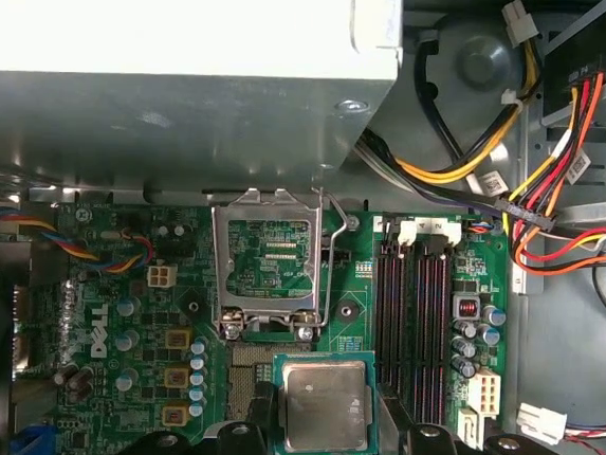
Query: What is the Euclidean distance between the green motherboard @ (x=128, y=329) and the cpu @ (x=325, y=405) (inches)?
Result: They're about 4.2 inches apart.
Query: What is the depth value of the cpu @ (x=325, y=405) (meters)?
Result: Estimated at 0.151 meters.
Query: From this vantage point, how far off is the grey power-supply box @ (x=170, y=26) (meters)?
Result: Estimated at 0.066 meters.
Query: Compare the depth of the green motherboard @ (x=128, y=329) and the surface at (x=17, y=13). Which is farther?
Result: I think the green motherboard @ (x=128, y=329).
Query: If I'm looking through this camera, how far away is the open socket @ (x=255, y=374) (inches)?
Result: Looks like 7.9 inches.
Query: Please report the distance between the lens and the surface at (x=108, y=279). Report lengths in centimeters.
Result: About 20.0 centimeters from the camera.
